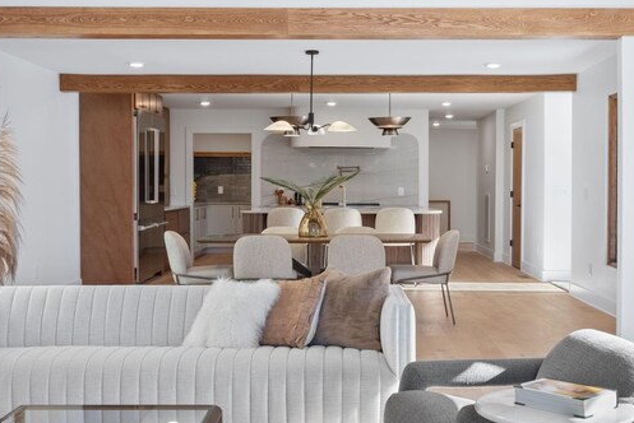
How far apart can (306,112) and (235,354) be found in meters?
8.76

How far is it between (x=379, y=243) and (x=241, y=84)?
3203mm

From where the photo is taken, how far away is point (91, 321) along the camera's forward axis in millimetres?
4107

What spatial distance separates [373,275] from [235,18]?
92.3 inches

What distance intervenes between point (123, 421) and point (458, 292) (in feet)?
21.2

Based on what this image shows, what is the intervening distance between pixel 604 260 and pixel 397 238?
2.15m

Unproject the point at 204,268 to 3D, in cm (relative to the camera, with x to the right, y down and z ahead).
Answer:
(-92, 47, 664)

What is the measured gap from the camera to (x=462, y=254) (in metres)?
13.7

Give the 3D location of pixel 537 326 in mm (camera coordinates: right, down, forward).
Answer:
(1845, 966, 6643)

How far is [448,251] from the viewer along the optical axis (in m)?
6.58

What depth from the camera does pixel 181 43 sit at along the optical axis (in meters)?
6.75

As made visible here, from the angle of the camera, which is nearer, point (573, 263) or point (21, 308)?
point (21, 308)

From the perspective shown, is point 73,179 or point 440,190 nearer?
point 73,179

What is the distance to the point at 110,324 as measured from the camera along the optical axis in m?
4.10

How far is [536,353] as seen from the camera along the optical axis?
18.1ft

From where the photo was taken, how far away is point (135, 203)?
30.7ft

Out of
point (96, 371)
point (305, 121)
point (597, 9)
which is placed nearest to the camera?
point (96, 371)

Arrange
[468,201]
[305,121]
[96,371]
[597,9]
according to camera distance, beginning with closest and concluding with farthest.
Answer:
[96,371] < [597,9] < [305,121] < [468,201]

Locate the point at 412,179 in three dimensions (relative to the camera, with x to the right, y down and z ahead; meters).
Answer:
(1.49, -0.51, 12.44)

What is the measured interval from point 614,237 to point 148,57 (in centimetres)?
466

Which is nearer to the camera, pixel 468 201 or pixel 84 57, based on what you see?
pixel 84 57

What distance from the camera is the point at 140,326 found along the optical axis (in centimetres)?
409

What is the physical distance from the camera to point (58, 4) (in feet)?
17.8
